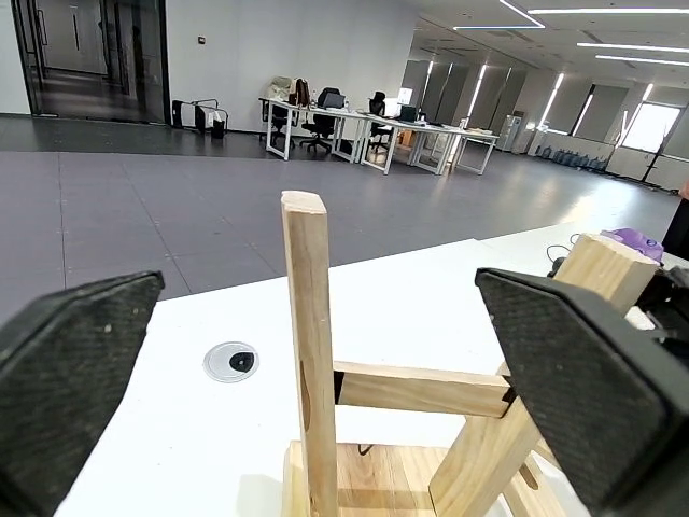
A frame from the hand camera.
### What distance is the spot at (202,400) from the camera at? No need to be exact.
Around 321 mm.

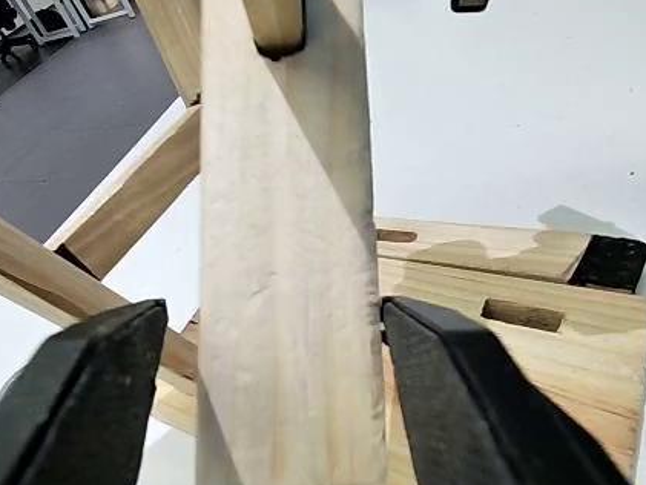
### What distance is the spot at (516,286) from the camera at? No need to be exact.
Around 258 mm.

